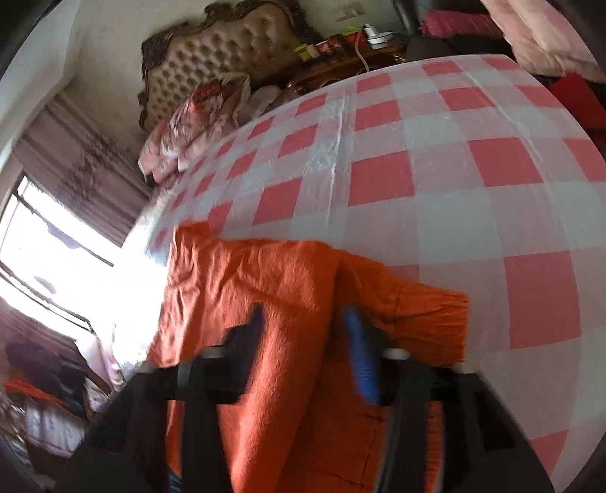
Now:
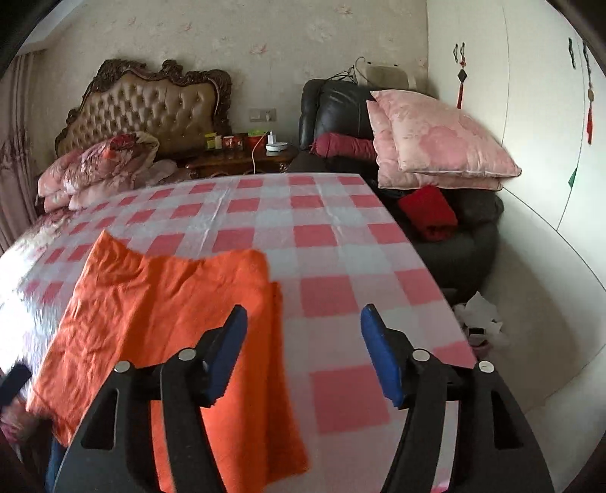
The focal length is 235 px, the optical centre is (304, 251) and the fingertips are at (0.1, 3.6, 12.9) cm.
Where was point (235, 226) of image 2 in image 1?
[376, 152]
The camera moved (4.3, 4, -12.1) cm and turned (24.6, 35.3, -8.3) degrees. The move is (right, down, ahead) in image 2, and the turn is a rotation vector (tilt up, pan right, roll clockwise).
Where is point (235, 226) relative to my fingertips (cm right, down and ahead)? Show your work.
In image 1: (376, 152)
Lens distortion: too large to triangulate
Estimated depth ≈ 34.6 cm
Right of the camera ≈ -10.5 cm
Down from the camera ≈ -3.7 cm
Offset = (right, down, depth) - fingertips = (-10.5, -3.7, 34.6) - (0.1, 3.6, 12.9) = (-10.6, -7.3, 21.7) cm
Between the fingers? no
